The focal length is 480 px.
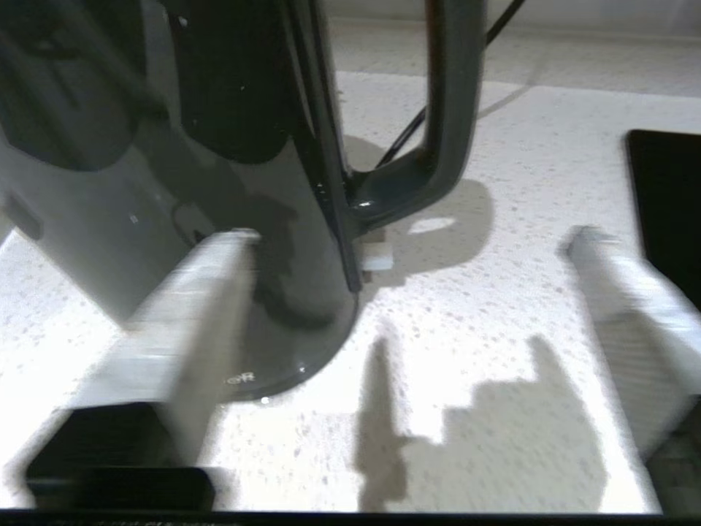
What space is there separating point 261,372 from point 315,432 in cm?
5.0

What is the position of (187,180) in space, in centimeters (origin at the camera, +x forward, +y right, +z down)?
(15.6, -5.3, -2.7)

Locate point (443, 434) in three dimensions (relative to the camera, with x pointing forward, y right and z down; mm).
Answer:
(266, 53, 97)

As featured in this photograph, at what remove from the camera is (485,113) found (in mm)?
416

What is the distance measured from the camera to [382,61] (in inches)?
16.50

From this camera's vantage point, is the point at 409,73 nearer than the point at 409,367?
No

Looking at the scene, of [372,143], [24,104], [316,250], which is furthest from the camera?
[372,143]

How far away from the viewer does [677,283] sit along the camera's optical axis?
305 mm

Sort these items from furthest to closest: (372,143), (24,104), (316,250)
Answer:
(372,143) > (316,250) > (24,104)

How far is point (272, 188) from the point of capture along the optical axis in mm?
172

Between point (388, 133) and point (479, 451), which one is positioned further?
point (388, 133)

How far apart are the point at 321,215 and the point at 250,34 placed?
0.08 meters

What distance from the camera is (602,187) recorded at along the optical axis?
360 millimetres

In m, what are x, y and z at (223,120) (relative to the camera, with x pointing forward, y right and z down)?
(0.143, -0.038, -0.043)

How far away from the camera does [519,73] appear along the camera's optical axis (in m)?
0.44

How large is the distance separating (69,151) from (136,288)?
70 millimetres

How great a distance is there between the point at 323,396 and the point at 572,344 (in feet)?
0.52

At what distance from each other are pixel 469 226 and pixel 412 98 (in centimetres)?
15.0

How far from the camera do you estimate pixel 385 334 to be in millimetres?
303

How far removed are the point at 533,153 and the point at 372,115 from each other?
0.14m

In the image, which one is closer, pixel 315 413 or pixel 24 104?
pixel 24 104

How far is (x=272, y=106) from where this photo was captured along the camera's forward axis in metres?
0.15

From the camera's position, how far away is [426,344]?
29.7cm
